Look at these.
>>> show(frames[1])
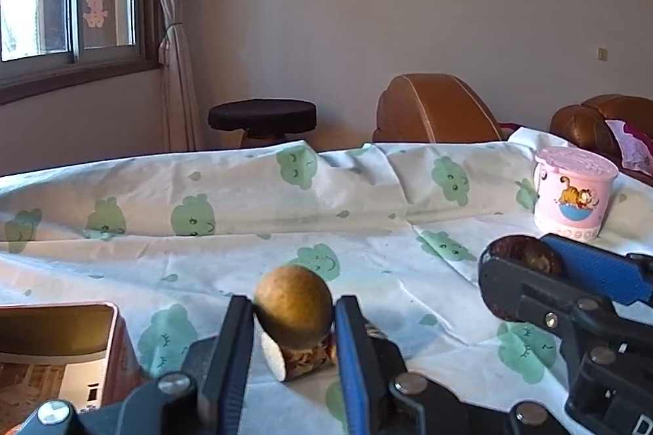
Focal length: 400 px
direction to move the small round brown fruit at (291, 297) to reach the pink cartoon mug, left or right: right
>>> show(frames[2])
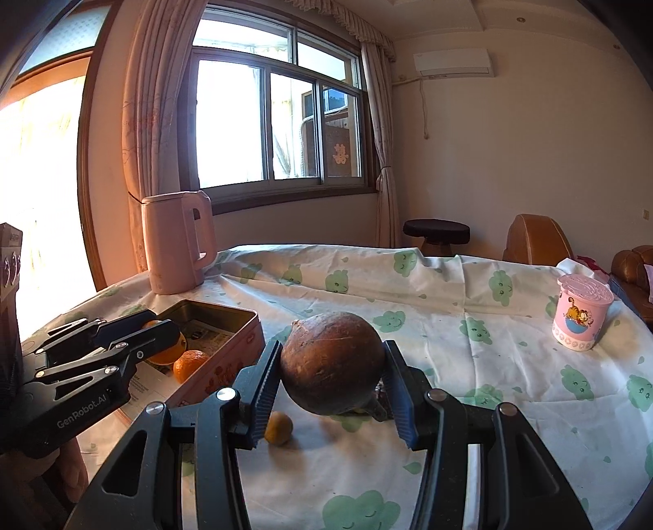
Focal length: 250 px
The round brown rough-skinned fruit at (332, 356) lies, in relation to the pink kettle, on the right side of it in the image.
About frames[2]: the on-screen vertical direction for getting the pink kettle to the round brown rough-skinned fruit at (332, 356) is down
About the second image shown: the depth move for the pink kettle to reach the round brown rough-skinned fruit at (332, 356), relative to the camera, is closer
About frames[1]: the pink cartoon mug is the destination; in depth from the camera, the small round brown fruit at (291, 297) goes farther
